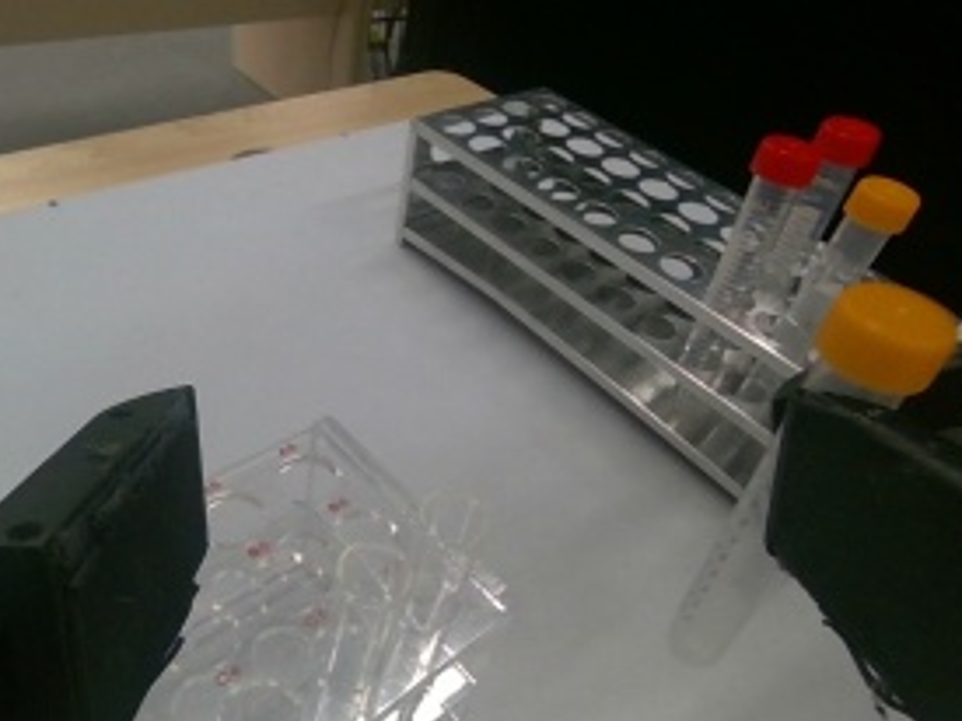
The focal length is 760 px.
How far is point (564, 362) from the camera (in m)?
0.373
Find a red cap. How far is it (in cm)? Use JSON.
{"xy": [848, 138], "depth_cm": 27.8}
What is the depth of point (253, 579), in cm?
18.5
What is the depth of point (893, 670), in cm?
7.9
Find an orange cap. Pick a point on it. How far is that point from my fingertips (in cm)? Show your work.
Where the fingertips would meet: pixel (476, 433), depth ≈ 11.2 cm
Orange cap: pixel (886, 337), depth ≈ 13.0 cm
Ahead = object depth − fingertip depth = 13.0 − 11.2 = 1.8 cm
Right of the fingertips ≈ 7.3 cm
Down from the fingertips ≈ -1.6 cm
Straight-line distance = √(ahead² + right² + down²) = √(1.8² + 7.3² + (-1.6)²) = 7.7 cm
